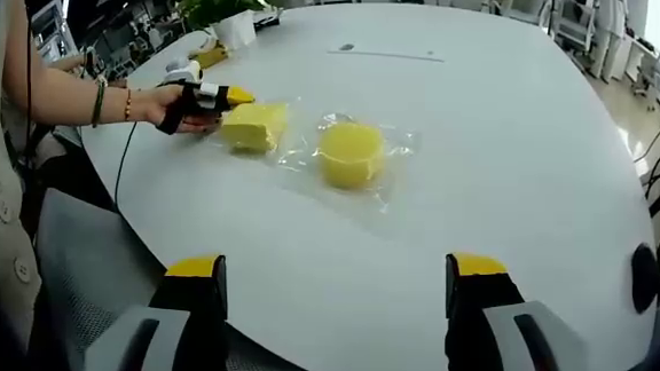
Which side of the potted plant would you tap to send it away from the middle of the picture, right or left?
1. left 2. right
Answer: 2
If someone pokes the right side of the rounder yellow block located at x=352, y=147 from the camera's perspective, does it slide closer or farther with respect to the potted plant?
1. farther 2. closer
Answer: 2
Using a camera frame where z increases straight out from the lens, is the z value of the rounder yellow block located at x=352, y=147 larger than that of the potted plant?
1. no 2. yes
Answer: 1
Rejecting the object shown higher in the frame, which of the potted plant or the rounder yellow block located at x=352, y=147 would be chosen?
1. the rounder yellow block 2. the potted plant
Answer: 1
